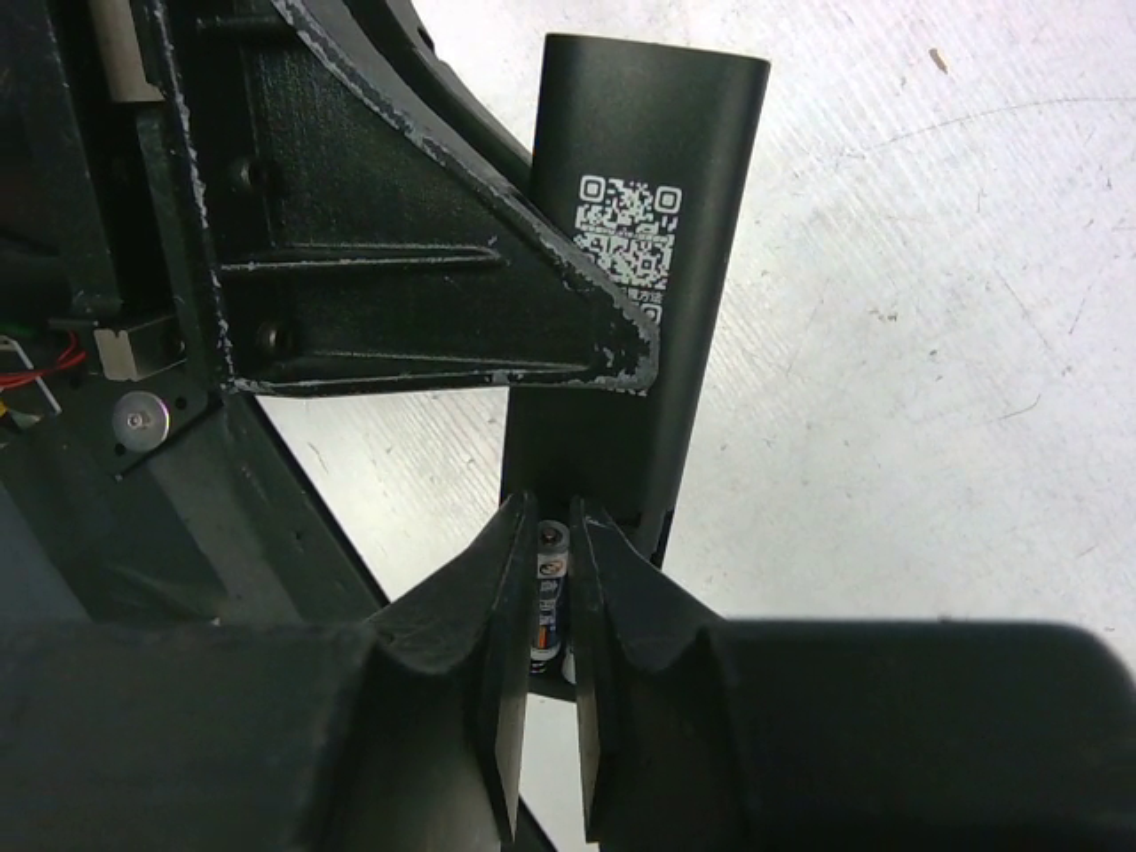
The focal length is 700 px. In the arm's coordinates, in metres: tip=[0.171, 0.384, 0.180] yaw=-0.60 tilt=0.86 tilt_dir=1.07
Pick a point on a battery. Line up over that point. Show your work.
Battery: at (554, 533)
Spot straight below the gripper: (553, 508)
Error right in the picture ~ 0.000 m
Error up in the picture ~ -0.006 m
Picture right, in the arm's axes = (cos(yaw), sin(yaw)) = (cos(-0.60), sin(-0.60)) = (0.825, -0.565)
Picture up, in the arm's axes = (-sin(yaw), cos(yaw)) = (0.565, 0.825)
Move = error right * picture right + error up * picture up = 0.000 * (0.825, -0.565) + (-0.006) * (0.565, 0.825) = (-0.003, -0.005) m
New position = tip + move = (0.171, 0.384) + (-0.003, -0.005) = (0.168, 0.379) m
Distance to move = sqrt((-0.003)**2 + (-0.005)**2) = 0.006 m
Lined up already (within 0.02 m)? 0.006 < 0.02, so yes
